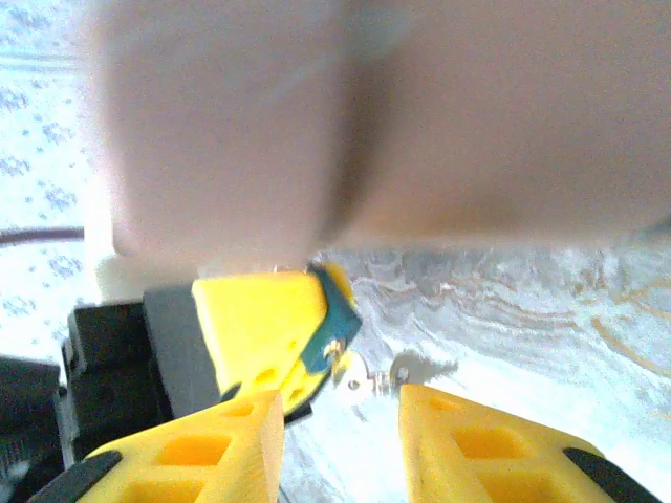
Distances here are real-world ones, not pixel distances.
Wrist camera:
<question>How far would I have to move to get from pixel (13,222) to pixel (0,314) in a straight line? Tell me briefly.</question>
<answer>roughly 0.146 m</answer>
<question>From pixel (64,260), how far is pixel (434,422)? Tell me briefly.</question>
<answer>Roughly 0.753 m in a straight line.</answer>
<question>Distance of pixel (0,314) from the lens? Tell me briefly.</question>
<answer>0.625 m or so.</answer>
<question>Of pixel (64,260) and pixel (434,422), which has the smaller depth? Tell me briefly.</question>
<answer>Pixel (434,422) is closest.</answer>
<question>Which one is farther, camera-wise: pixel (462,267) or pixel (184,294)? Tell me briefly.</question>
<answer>Pixel (462,267) lies farther out.</answer>
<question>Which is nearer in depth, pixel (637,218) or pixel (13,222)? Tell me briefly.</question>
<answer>That would be pixel (637,218).</answer>
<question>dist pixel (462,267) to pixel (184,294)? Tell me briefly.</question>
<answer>About 0.124 m.</answer>
